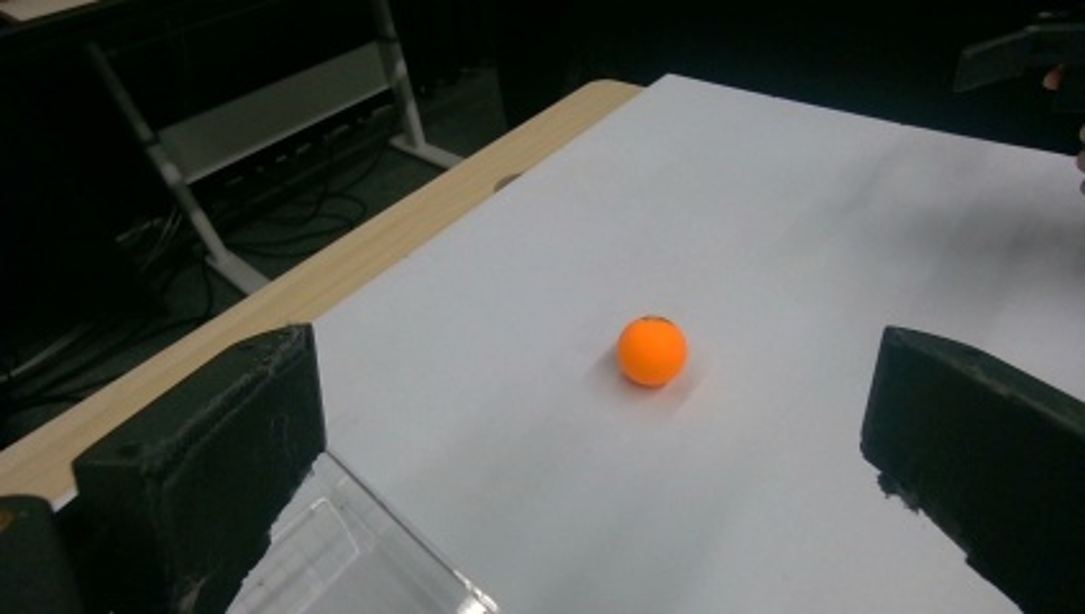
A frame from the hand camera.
Question: Tell me the width of the small orange ball at <653, 351> in the real world. Roughly is fine. Tell me briefly.
Answer: The small orange ball at <653, 351> has a width of 0.04 m.

Question: Please report the distance between the lens and the small orange ball at <653, 351>. Roughly is fine. Tell me briefly.
Answer: The range from the camera to the small orange ball at <653, 351> is 0.31 m.

